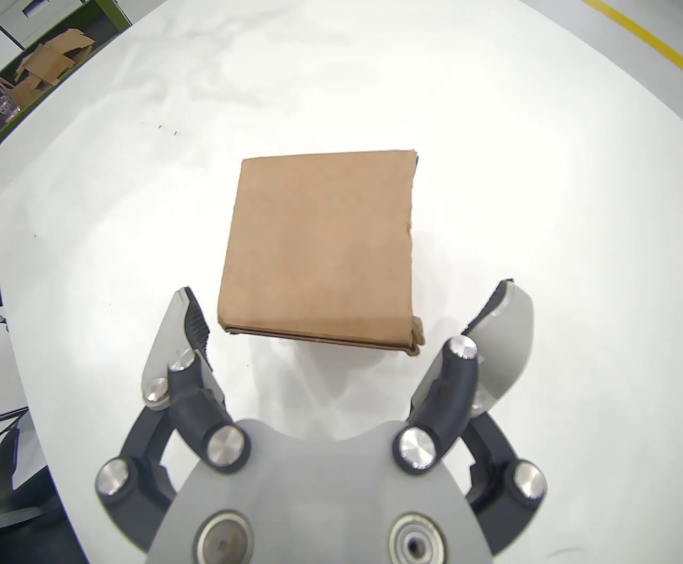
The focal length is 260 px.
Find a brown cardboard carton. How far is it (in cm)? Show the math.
Pixel: (318, 257)
Opposite edges: (314, 154), (321, 340)
Apparent span = √((321 - 314)² + (340 - 154)²) = 186 px
True span ≈ 8.0 cm
Distance = focal length · true span / apparent span = 260 · 8.0 / 186 = 11.2 cm
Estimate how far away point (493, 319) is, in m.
0.08
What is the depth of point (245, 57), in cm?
24.2
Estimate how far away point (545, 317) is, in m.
0.16
